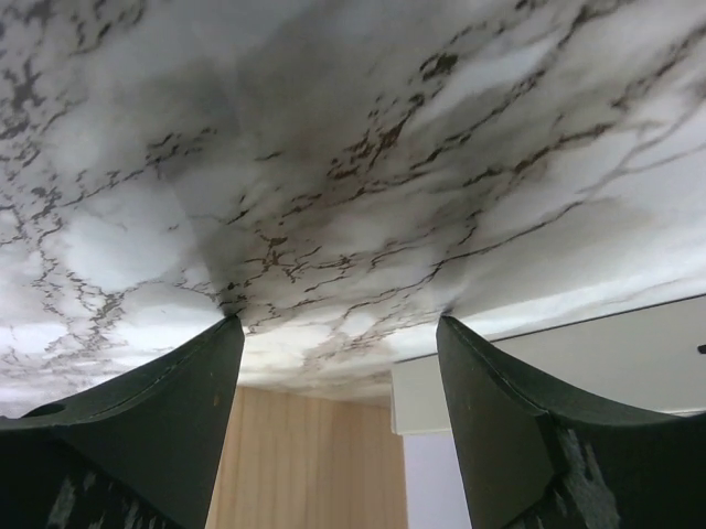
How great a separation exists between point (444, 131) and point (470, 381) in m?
0.06

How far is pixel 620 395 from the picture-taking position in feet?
0.46

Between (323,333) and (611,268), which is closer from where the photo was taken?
(611,268)

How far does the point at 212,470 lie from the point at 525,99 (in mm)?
113

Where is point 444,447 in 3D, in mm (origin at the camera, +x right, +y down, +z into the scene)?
(98, 202, 480)

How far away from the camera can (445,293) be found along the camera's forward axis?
0.13m

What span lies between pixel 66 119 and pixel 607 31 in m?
0.07

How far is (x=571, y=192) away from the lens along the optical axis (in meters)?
0.08

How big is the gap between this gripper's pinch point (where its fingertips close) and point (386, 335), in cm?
2.8

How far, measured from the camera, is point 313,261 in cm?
10.7

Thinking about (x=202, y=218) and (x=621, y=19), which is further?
(x=202, y=218)

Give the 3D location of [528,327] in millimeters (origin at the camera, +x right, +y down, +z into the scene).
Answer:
(65, 23, 162)

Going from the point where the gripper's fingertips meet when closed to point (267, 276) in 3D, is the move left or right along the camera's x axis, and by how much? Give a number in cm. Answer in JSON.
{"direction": "left", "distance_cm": 1.7}

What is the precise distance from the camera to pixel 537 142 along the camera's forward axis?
0.223 ft

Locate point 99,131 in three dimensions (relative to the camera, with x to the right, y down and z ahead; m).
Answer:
(-0.039, -0.020, 0.064)

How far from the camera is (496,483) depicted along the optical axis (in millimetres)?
85

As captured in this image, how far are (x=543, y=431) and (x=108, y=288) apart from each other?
0.376 ft

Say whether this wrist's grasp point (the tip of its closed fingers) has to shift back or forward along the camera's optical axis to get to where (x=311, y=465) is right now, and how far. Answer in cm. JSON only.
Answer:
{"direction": "forward", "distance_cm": 15.6}

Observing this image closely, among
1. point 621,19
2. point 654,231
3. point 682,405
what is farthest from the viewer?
point 682,405

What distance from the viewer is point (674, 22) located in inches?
1.95

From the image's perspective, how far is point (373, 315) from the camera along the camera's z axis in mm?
146

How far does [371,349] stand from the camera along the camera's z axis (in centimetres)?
19.0

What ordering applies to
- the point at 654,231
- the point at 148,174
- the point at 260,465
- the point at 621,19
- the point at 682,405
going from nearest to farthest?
the point at 621,19
the point at 148,174
the point at 654,231
the point at 682,405
the point at 260,465

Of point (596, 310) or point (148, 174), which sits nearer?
point (148, 174)

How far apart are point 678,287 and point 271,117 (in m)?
0.13

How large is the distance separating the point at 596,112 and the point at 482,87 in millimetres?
19

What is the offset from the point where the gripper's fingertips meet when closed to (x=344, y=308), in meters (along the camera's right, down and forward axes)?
(0.002, -0.006, -0.010)
